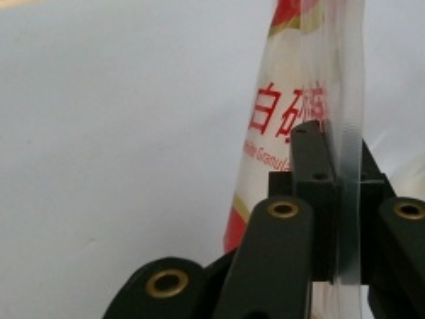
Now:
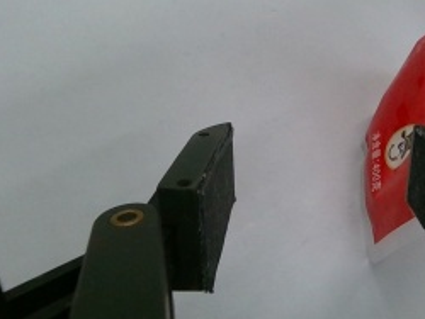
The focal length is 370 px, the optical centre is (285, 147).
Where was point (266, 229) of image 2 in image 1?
out of view
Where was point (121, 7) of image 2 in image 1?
out of view
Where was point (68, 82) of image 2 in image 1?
out of view
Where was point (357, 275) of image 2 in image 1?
out of view
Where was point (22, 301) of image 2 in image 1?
on the gripper
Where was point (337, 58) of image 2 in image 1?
hidden
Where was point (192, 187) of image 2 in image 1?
on the gripper
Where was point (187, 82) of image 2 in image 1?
out of view
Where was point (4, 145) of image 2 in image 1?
out of view
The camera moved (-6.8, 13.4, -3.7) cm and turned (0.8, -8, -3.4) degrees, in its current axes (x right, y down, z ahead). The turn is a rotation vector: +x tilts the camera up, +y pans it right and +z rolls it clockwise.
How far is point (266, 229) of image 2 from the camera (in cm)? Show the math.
Same point in image 1: out of view, so can't triangulate
Estimated depth ≈ 16.6 cm
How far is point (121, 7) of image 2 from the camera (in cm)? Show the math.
Same point in image 1: out of view, so can't triangulate
Estimated depth ≈ 20.4 cm
